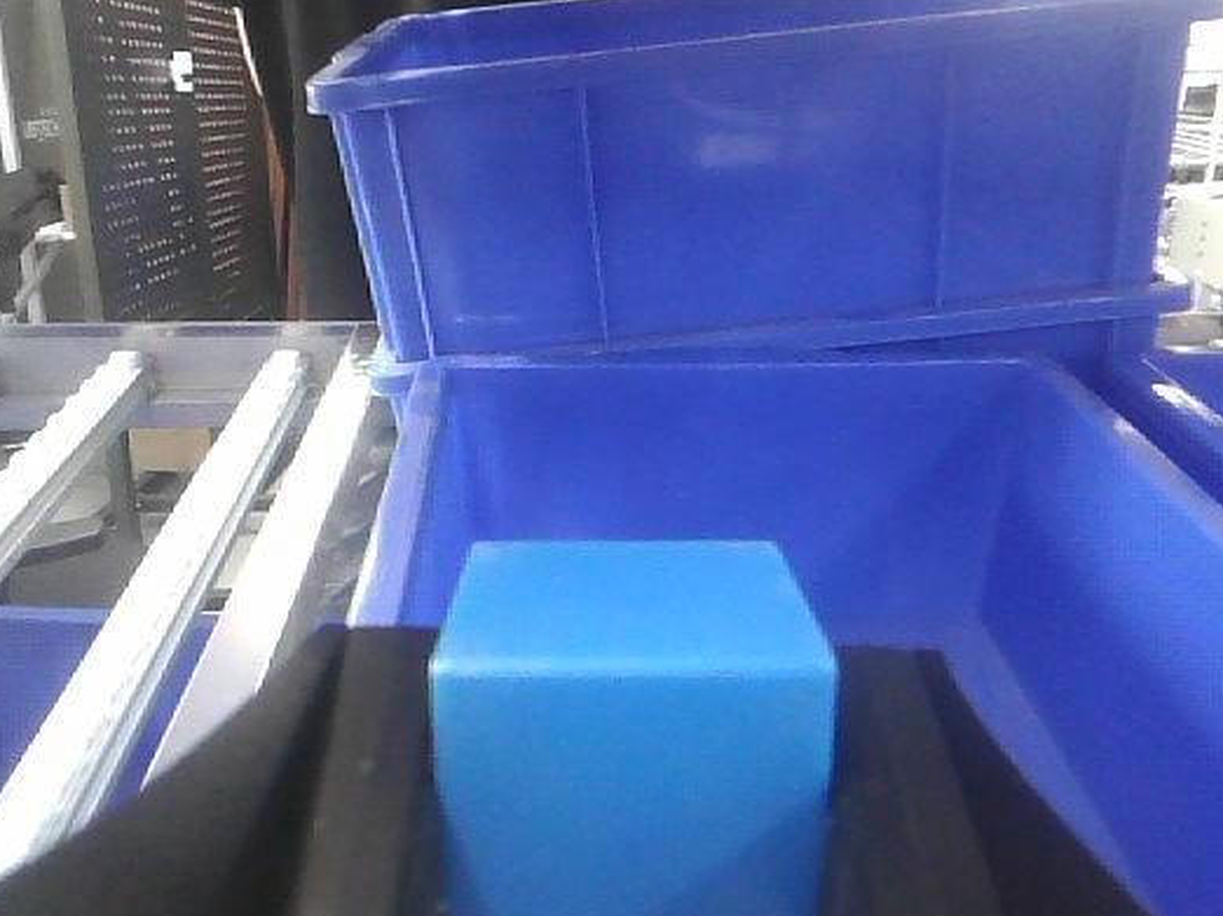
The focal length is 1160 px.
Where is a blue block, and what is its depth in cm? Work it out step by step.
Location: (633, 694)
Opposite edges: (439, 775), (828, 775)
Apparent size = 828 - 439 = 389 px
True size ~ 3.4 cm
Depth = focal length * true size / apparent size = 1160 * 3.4 / 389 = 10.1 cm
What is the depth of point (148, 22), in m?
1.923
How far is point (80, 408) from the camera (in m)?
0.928
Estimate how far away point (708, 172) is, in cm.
58.8
